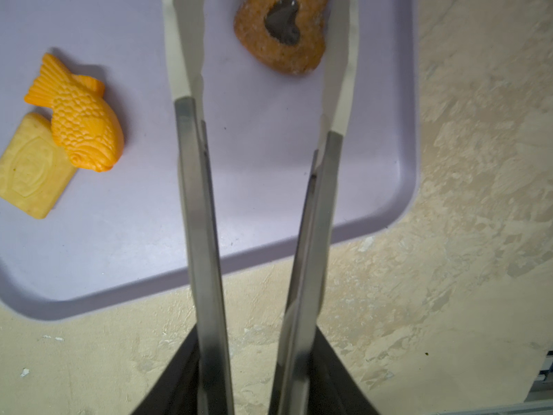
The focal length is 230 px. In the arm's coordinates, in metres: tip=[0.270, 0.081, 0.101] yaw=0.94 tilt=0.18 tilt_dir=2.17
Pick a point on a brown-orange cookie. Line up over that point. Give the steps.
Brown-orange cookie: at (294, 59)
Spot straight below the gripper: (250, 240)
Offset right in the picture ≈ 0.025 m
Offset up in the picture ≈ 0.112 m
Picture right, in the arm's axes = (cos(yaw), sin(yaw)) = (cos(0.94), sin(0.94)) = (0.590, 0.808)
Picture up, in the arm's axes = (-sin(yaw), cos(yaw)) = (-0.808, 0.590)
Move = offset right × picture right + offset up × picture up = 0.025 × (0.590, 0.808) + 0.112 × (-0.808, 0.590) = (-0.076, 0.086) m
New position = tip + move = (0.270, 0.081) + (-0.076, 0.086) = (0.194, 0.167) m
Length of the move = √((-0.076)² + 0.086²) = 0.115 m
Lined up already (within 0.02 m)? 0.115 ≥ 0.02, so no
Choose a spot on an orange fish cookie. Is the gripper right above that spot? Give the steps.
Orange fish cookie: at (87, 131)
Spot straight below the gripper: (250, 240)
Offset right in the picture ≈ -0.095 m
Offset up in the picture ≈ 0.074 m
Picture right, in the arm's axes = (cos(yaw), sin(yaw)) = (cos(0.94), sin(0.94)) = (0.590, 0.808)
Picture up, in the arm's axes = (-sin(yaw), cos(yaw)) = (-0.808, 0.590)
Move = offset right × picture right + offset up × picture up = -0.095 × (0.590, 0.808) + 0.074 × (-0.808, 0.590) = (-0.116, -0.033) m
New position = tip + move = (0.270, 0.081) + (-0.116, -0.033) = (0.154, 0.048) m
Length of the move = √((-0.116)² + (-0.033)²) = 0.121 m
Lined up (within 0.02 m)? 0.121 ≥ 0.02, so no
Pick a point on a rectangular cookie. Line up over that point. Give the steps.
Rectangular cookie: at (34, 170)
Spot straight below the gripper: (250, 240)
Offset right in the picture ≈ -0.139 m
Offset up in the picture ≈ 0.052 m
Picture right, in the arm's axes = (cos(yaw), sin(yaw)) = (cos(0.94), sin(0.94)) = (0.590, 0.808)
Picture up, in the arm's axes = (-sin(yaw), cos(yaw)) = (-0.808, 0.590)
Move = offset right × picture right + offset up × picture up = -0.139 × (0.590, 0.808) + 0.052 × (-0.808, 0.590) = (-0.124, -0.082) m
New position = tip + move = (0.270, 0.081) + (-0.124, -0.082) = (0.146, -0.001) m
Length of the move = √((-0.124)² + (-0.082)²) = 0.149 m
Lined up already (within 0.02 m)? 0.149 ≥ 0.02, so no
